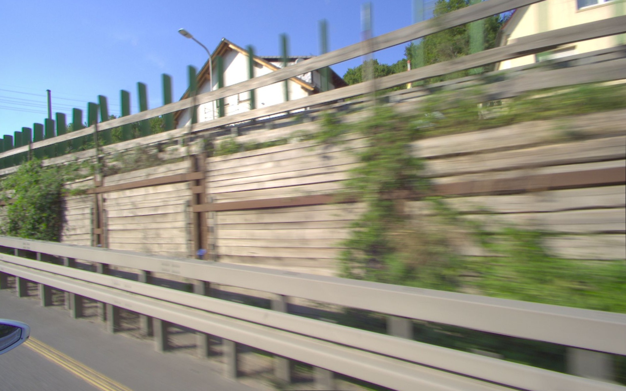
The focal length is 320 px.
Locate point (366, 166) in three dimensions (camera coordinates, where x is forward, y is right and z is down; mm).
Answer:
(3410, 564, -362)

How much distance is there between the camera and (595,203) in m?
2.39

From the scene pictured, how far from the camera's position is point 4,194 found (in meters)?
8.28

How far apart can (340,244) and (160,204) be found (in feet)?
11.1

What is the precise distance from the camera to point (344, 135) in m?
3.63

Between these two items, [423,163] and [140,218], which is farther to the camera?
[140,218]

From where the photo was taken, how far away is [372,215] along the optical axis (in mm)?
3294

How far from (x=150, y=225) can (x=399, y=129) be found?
432 centimetres

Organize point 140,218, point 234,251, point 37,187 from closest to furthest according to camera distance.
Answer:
point 234,251
point 140,218
point 37,187

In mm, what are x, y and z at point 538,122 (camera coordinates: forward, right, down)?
(2656, 1866, -635)

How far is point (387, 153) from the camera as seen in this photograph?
3.13 metres

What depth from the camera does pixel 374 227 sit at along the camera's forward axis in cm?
330

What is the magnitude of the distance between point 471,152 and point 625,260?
131cm

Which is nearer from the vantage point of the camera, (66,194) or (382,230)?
(382,230)

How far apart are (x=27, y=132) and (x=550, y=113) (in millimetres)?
11897

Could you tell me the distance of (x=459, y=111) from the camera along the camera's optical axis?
2923 millimetres

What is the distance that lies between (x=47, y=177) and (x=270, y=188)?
6551 millimetres

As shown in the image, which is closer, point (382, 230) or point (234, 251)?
point (382, 230)

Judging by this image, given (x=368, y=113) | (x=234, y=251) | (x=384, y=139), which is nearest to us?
(x=384, y=139)

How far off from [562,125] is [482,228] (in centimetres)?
98

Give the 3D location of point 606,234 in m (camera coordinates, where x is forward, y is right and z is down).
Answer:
(2.38, 2.18, 0.24)

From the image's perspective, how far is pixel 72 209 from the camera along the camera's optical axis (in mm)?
6828

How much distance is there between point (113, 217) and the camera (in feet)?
19.9
